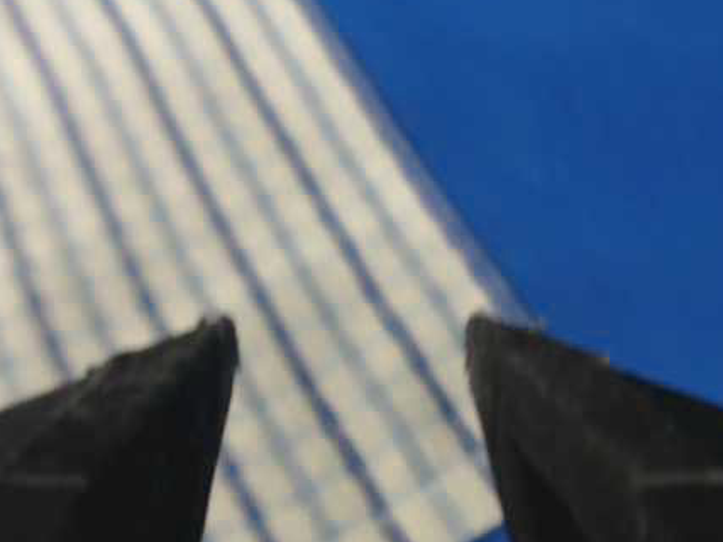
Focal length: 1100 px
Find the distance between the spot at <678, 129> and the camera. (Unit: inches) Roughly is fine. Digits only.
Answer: 12
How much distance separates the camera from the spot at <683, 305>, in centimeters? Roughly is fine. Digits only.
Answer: 29
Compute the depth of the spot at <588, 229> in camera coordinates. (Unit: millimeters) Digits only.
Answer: 303
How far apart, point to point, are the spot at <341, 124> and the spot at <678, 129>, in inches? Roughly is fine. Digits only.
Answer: 4
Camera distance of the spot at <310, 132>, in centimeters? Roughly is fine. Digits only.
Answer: 32
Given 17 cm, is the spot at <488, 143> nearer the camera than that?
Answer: no
